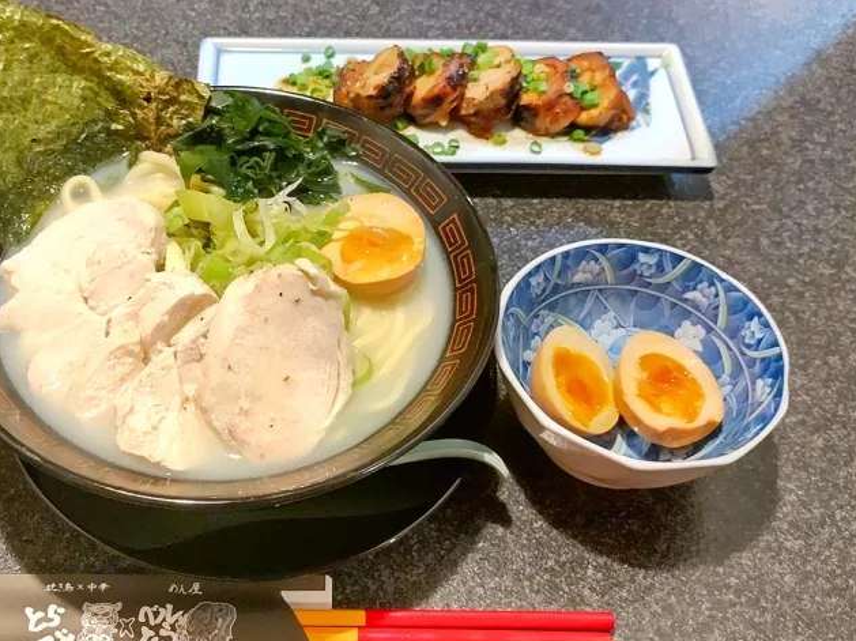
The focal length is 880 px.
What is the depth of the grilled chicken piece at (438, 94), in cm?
49.4
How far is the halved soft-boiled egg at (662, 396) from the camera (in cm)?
35.9
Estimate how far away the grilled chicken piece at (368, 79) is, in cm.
49.5
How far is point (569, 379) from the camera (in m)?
0.354
